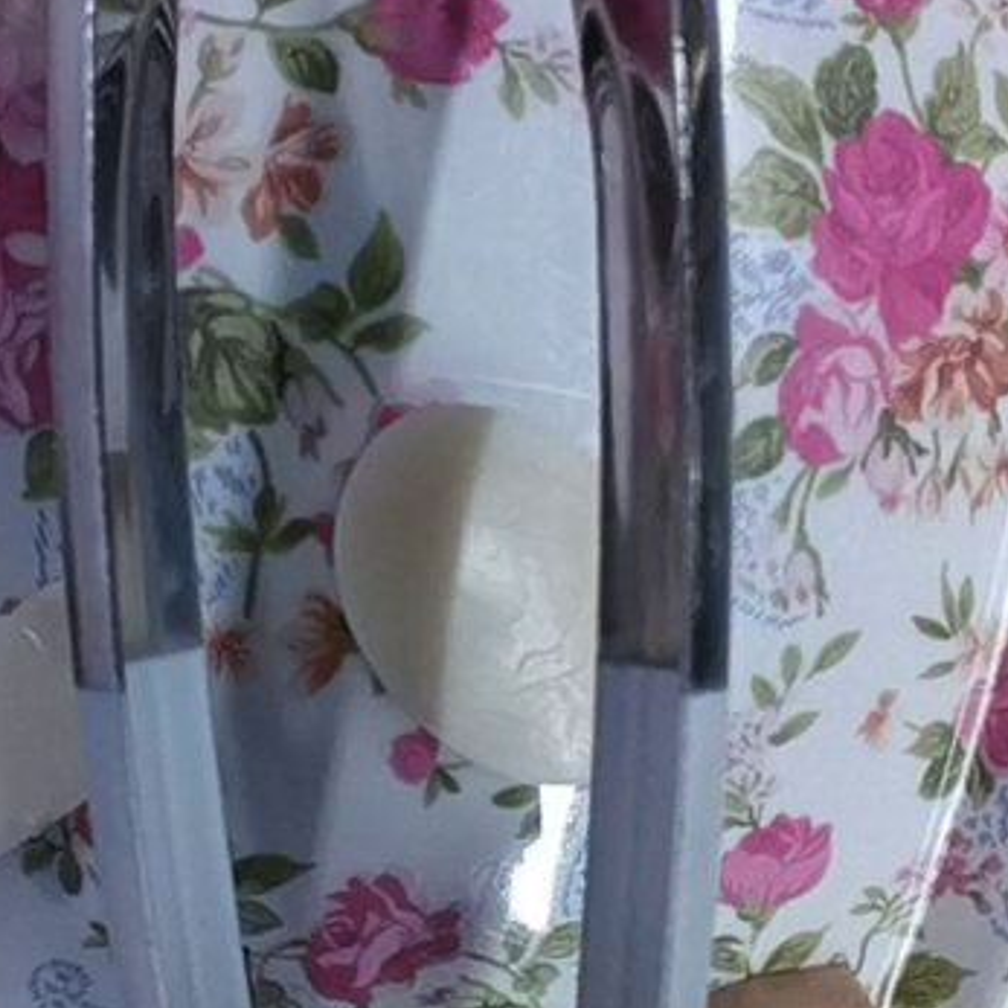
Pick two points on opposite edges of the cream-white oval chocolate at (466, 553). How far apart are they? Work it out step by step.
True size: about 3.2 cm
Opposite edges: (460, 754), (471, 408)
Apparent size = sqrt((471 - 460)^2 + (754 - 408)^2) = 346 px
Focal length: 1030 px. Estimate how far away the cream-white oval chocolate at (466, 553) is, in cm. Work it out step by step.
Distance from the camera = focal length * true size / apparent size = 1030 * 3.2 / 346 = 9.5 cm
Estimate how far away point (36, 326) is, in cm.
9.7
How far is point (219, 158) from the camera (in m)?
0.10
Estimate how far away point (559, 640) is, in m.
0.09
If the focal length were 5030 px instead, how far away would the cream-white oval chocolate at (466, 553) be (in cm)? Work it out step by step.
Distance from the camera = focal length * true size / apparent size = 5030 * 3.2 / 346 = 46.5 cm
